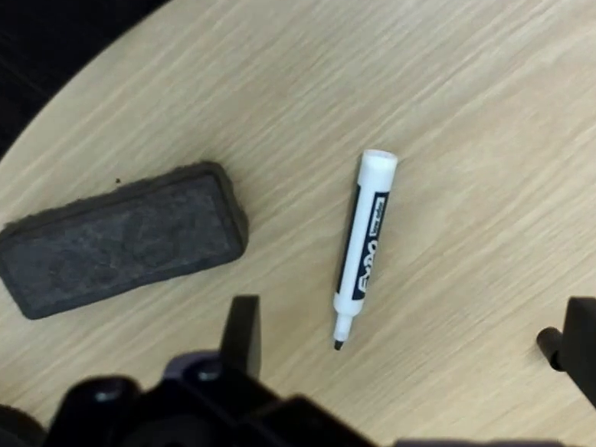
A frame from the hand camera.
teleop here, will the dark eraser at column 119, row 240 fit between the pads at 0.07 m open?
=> yes
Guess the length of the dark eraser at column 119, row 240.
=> 0.127 m
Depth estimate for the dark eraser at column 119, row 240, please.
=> 0.282 m
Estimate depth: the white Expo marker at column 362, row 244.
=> 0.299 m
